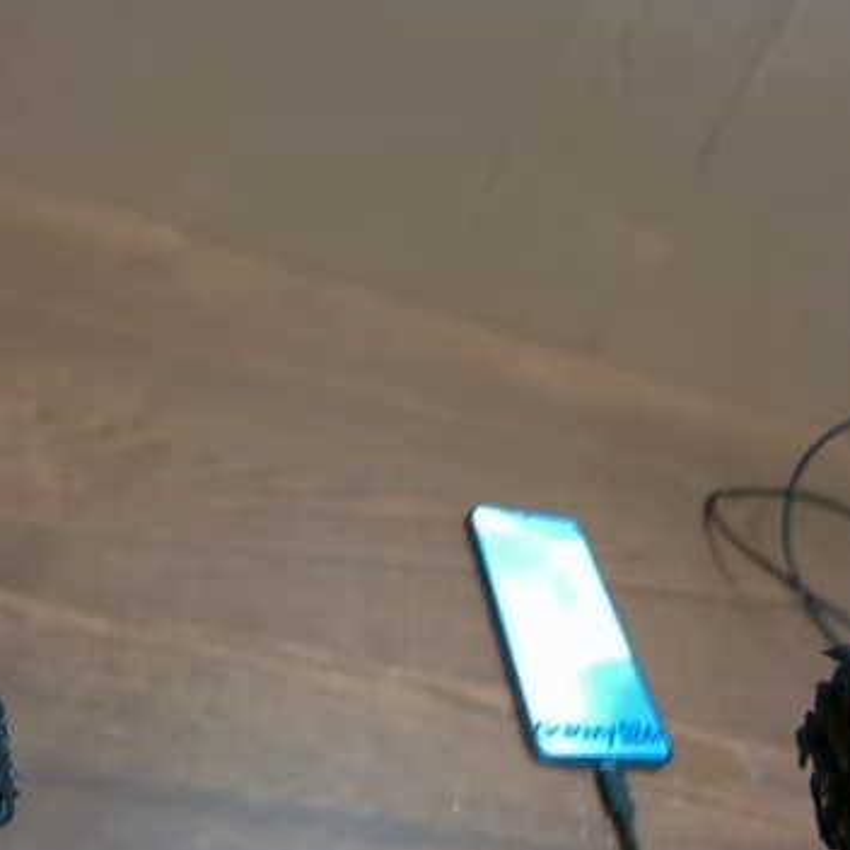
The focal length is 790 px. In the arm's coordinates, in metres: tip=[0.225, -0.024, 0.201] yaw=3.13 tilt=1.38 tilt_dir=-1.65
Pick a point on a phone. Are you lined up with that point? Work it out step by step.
Phone: pixel (585, 699)
Spot straight below the gripper: below the picture
Error right in the picture ≈ 0.179 m
Error up in the picture ≈ 0.169 m
Picture right, in the arm's axes = (cos(yaw), sin(yaw)) = (cos(3.13), sin(3.13)) = (-1.000, 0.012)
Picture up, in the arm's axes = (-sin(yaw), cos(yaw)) = (-0.012, -1.000)
Move = error right · picture right + error up · picture up = 0.179 · (-1.000, 0.012) + 0.169 · (-0.012, -1.000) = (-0.181, -0.167) m
New position = tip + move = (0.225, -0.024) + (-0.181, -0.167) = (0.044, -0.191) m
Distance to move = √((-0.181)² + (-0.167)²) = 0.246 m
Lined up (within 0.02 m)? 0.246 ≥ 0.02, so no
